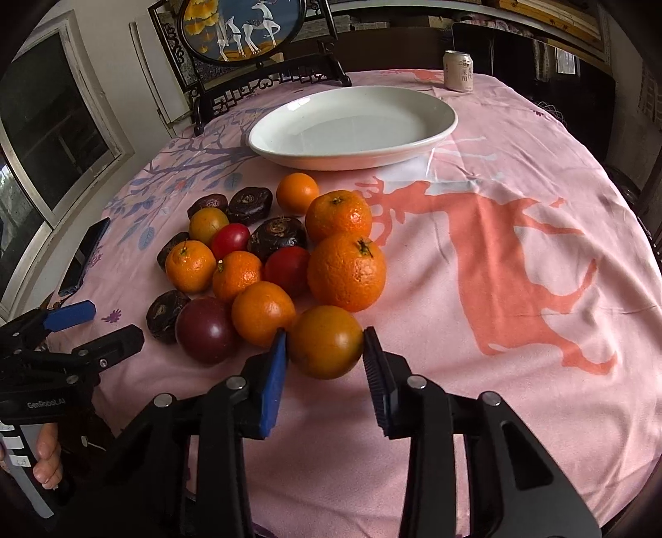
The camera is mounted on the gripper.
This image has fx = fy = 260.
deeper of the brownish-orange fruit at x=325, y=347 and the drink can at x=458, y=70 = drink can
the brownish-orange fruit at x=325, y=347 width estimate (m) = 0.033
straight-line distance the drink can at x=458, y=70 to the brownish-orange fruit at x=325, y=347 (m) = 0.553
